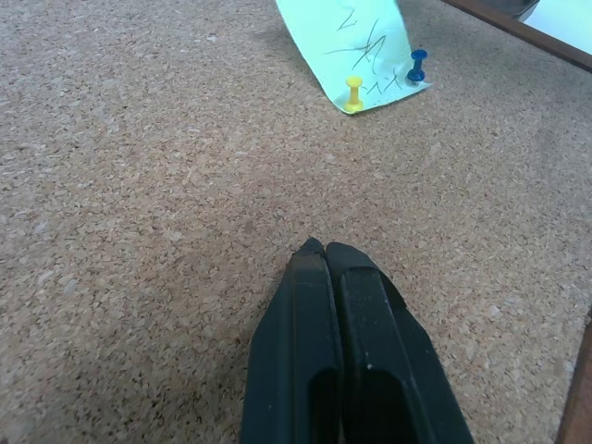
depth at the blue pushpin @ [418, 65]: 0.163 metres
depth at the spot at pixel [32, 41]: 0.143 metres
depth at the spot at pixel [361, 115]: 0.150 metres
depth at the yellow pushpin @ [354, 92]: 0.145 metres
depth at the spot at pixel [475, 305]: 0.107 metres
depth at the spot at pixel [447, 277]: 0.111 metres
